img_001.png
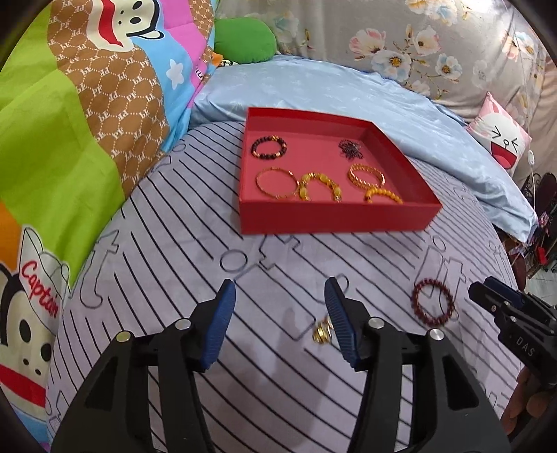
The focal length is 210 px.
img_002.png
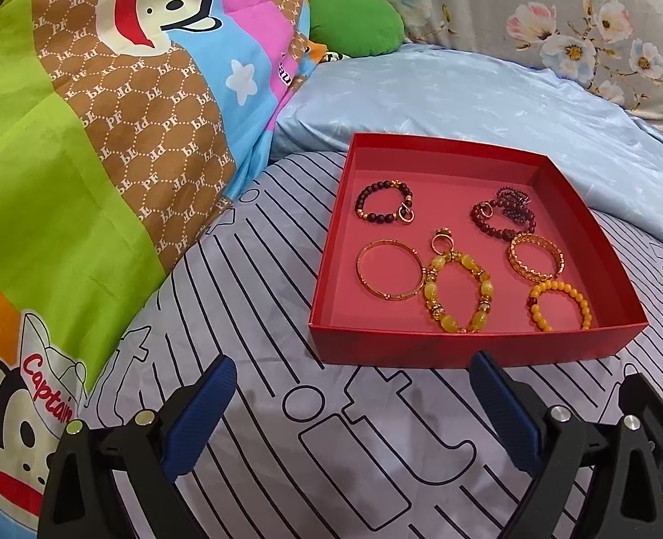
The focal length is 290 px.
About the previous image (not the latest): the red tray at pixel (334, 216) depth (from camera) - 0.203 m
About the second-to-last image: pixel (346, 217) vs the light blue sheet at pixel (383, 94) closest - pixel (346, 217)
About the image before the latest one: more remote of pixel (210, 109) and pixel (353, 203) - pixel (210, 109)
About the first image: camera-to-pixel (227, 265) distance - 0.193 m
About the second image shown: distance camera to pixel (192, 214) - 0.273 m
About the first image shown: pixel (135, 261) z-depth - 0.179 m
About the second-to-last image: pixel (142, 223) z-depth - 0.208 m
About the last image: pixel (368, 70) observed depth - 0.554 m
